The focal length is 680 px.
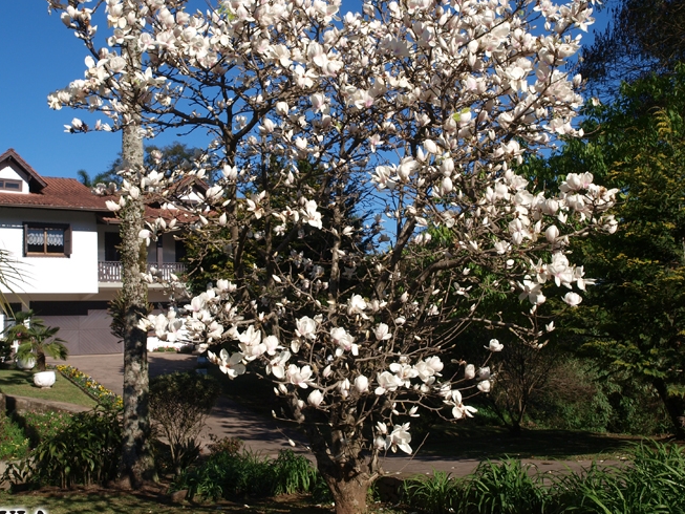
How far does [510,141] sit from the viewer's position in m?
5.08

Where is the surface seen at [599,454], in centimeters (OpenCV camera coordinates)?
(380, 292, 1033)

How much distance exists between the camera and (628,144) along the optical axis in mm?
12096

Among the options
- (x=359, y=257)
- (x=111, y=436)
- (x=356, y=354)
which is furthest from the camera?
(x=111, y=436)

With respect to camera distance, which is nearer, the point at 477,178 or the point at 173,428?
the point at 477,178

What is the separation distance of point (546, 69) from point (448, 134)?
0.85 meters

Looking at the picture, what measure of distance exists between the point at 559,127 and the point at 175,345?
3408 millimetres

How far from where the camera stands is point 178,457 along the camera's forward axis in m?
8.84

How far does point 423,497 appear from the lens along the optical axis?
627 cm

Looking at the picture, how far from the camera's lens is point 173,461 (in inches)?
349

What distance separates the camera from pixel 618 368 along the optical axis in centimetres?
1020

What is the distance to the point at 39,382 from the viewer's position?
1453cm

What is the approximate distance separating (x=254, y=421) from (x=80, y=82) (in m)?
11.5

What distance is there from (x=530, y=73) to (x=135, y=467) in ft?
20.1

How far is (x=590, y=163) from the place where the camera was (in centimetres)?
1225

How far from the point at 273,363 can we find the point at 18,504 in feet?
15.6

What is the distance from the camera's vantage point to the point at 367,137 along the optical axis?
569cm

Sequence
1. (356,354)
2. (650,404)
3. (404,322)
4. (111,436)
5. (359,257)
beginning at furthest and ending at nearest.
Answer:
(650,404), (111,436), (359,257), (404,322), (356,354)

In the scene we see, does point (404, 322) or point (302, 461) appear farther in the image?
point (302, 461)

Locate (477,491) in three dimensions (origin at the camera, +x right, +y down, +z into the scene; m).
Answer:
(1.11, 1.92, 5.71)

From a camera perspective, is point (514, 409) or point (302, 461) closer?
point (302, 461)

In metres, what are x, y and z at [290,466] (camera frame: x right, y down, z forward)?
(-0.57, 2.26, 7.48)

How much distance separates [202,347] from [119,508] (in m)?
3.29
